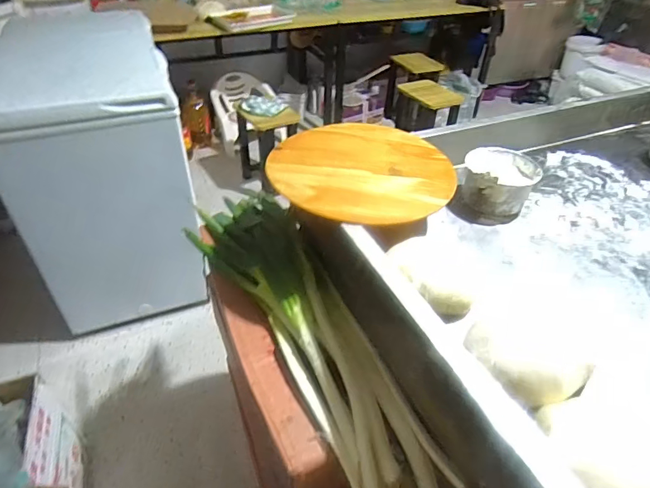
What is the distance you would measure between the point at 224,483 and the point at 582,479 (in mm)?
1016

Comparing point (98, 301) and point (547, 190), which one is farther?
point (98, 301)

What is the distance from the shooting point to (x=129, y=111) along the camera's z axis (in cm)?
124.3

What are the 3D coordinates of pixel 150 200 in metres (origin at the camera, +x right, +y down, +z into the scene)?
(-0.610, -0.153, 1.519)

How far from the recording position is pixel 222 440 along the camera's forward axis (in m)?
1.308

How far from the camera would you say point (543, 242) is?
0.865 meters

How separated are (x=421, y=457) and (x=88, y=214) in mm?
1313

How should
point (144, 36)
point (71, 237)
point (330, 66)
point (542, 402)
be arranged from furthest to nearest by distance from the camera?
1. point (330, 66)
2. point (144, 36)
3. point (71, 237)
4. point (542, 402)

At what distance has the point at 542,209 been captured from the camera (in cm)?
94.4

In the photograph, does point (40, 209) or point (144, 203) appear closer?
point (40, 209)

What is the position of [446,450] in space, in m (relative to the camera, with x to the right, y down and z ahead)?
(0.161, 0.274, 0.578)

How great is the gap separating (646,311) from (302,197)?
0.606 metres

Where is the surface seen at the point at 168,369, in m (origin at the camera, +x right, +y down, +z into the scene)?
(-0.546, 0.439, 1.521)

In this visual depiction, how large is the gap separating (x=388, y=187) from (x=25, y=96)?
1037 millimetres

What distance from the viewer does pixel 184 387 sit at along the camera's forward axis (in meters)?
1.471

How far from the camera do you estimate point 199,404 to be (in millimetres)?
1414

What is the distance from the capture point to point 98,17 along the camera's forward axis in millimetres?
2215

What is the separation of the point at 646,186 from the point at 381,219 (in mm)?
727

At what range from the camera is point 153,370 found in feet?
4.982

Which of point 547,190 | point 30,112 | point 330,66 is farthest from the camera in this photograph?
point 330,66

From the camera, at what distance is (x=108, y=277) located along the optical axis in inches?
61.85

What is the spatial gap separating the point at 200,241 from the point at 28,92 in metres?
0.715

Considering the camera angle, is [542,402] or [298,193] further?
[298,193]
